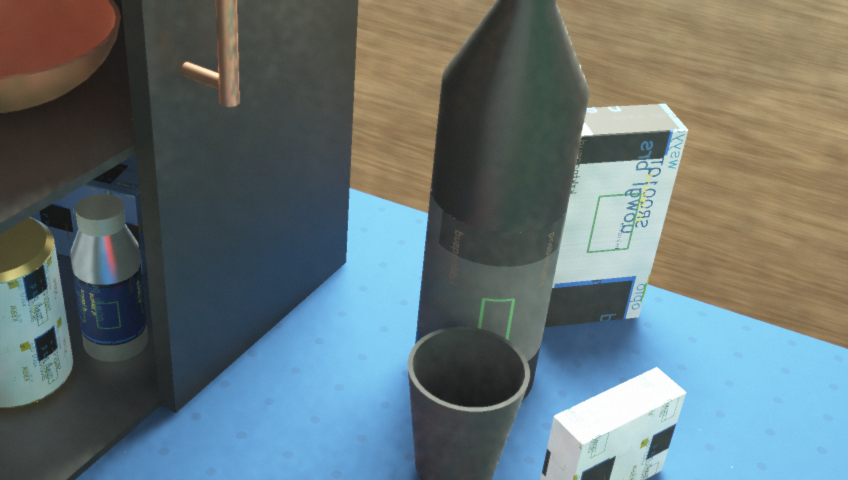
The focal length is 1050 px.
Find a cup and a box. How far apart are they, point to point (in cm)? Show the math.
Cup: at (463, 381), depth ≈ 67.8 cm
Box: at (616, 432), depth ≈ 62.5 cm
Difference across the image ≈ 9.2 cm
Depth difference = 67.8 - 62.5 = 5.3 cm
Distance = √(difference across the image² + depth difference²) = √(9.2² + 5.3²) = 10.6 cm
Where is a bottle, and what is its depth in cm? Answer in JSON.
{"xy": [108, 280], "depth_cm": 68.4}
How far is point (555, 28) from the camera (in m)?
0.584
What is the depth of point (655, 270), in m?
1.171
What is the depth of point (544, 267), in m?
0.662
